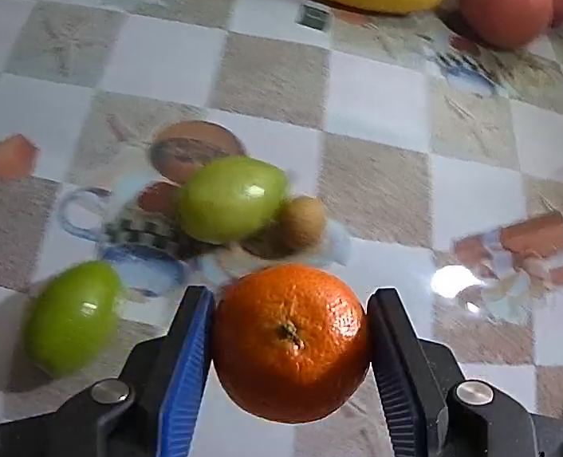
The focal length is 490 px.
<question>Could you check if the surface at [229, 135] is closer to the camera than 70 centimeters? (yes/no)</question>
<answer>yes</answer>
<question>So how far is the checked tablecloth at [150, 57] from the round orange mandarin at [291, 353]?</question>
<answer>The actual distance between the checked tablecloth at [150, 57] and the round orange mandarin at [291, 353] is close to 23.4 centimeters.</answer>
<question>i need the depth for the surface at [349, 293]</question>
<answer>Relative to the camera, the surface at [349, 293] sits at a depth of 11.4 centimeters.</answer>
<question>Depth of the round orange mandarin at [291, 353] from the viewer?</question>
<answer>The estimated depth of the round orange mandarin at [291, 353] from the camera is 10.2 centimeters.</answer>
<question>Figure out the depth difference between the checked tablecloth at [150, 57] and the closer surface at [277, 397]</question>
<answer>Behind the surface at [277, 397], at a greater camera distance, sits the checked tablecloth at [150, 57], by 17.5 centimeters.</answer>
<question>Estimate depth: the surface at [498, 153].</question>
<answer>The surface at [498, 153] sits 29.7 centimeters from the camera.</answer>
